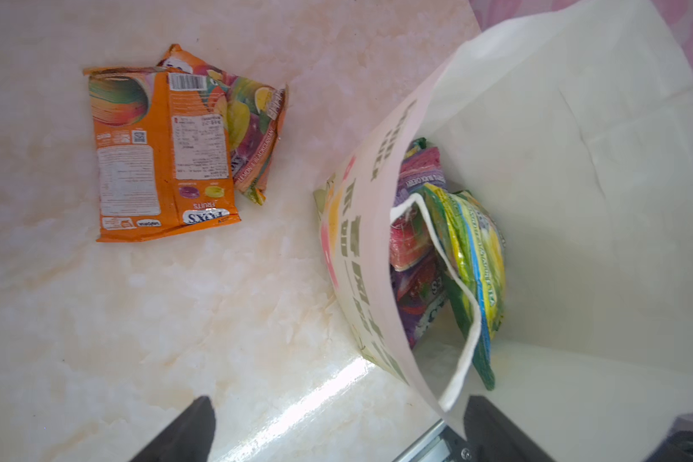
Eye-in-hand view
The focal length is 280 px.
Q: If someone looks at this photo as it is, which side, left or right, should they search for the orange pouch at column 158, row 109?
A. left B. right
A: A
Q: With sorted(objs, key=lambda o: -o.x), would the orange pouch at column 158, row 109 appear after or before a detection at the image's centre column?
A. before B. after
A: B
